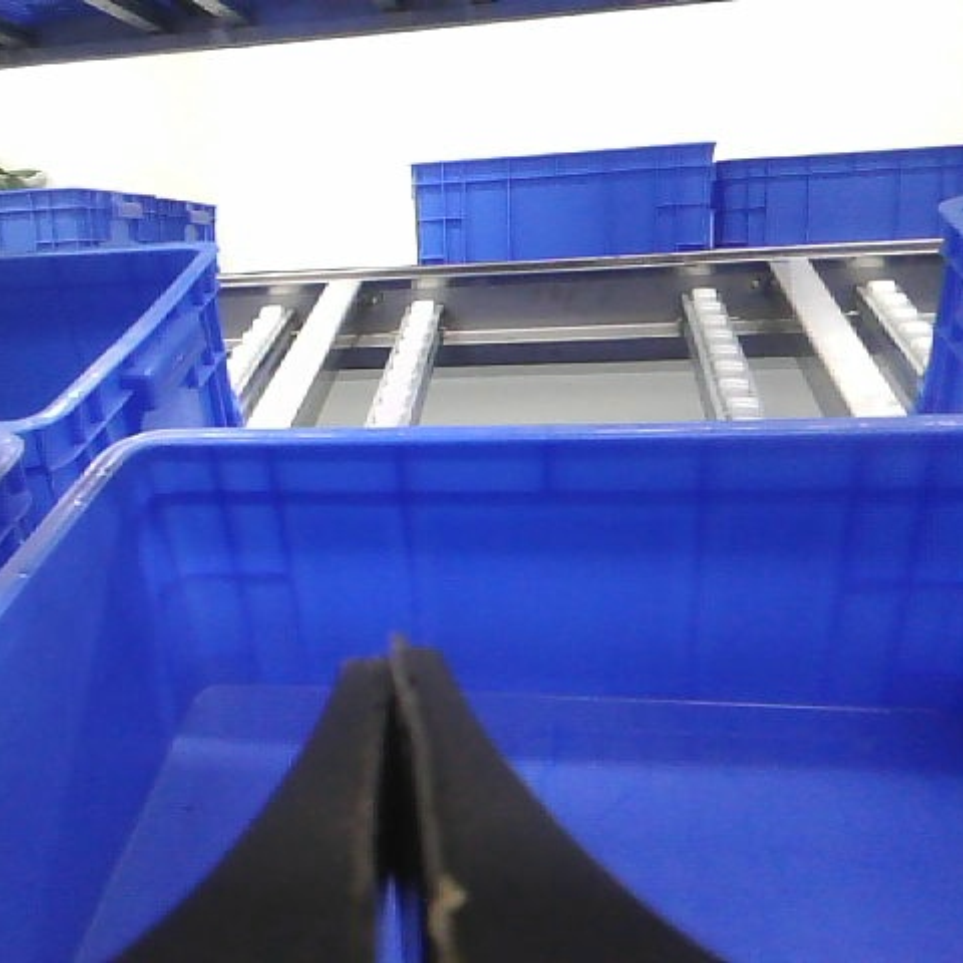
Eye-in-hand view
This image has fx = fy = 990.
### How should I move, left or right, to get my gripper in line with the blue bin at 733,640?
right

### How far to go forward till I'm level with the blue bin at 733,640? Round it.
33 centimetres

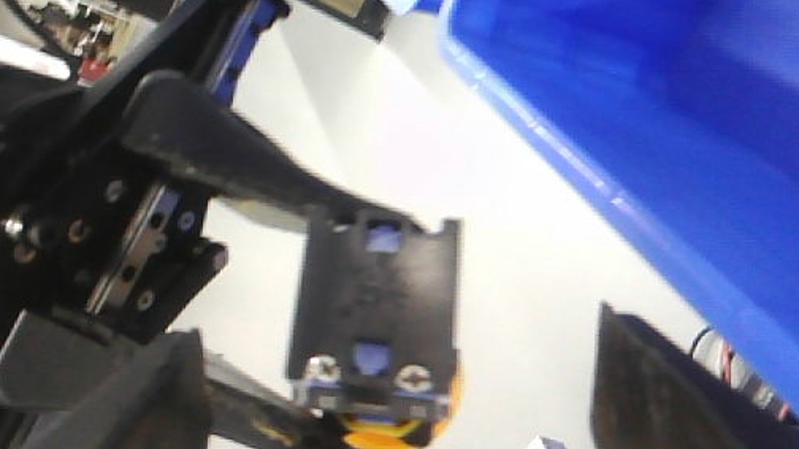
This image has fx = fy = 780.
### How should I move, left or right, to get my gripper in line with the blue bin at 676,18?
right

### How far to go forward till I'm level with the blue bin at 676,18? Round it.
40 centimetres

